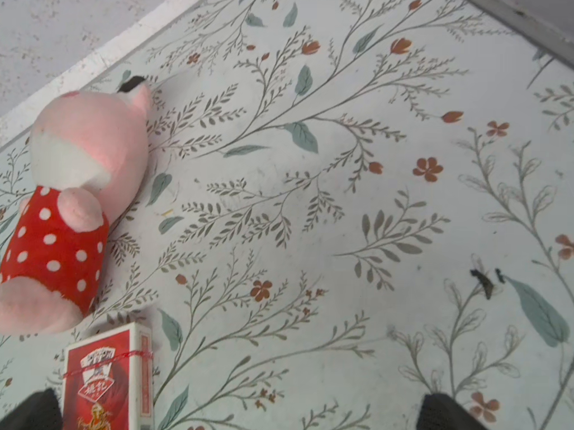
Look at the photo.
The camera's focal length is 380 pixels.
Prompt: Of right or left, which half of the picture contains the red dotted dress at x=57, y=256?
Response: Left

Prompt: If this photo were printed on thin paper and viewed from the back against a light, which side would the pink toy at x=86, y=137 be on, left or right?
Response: Right

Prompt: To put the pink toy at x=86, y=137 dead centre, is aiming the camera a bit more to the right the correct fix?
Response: No

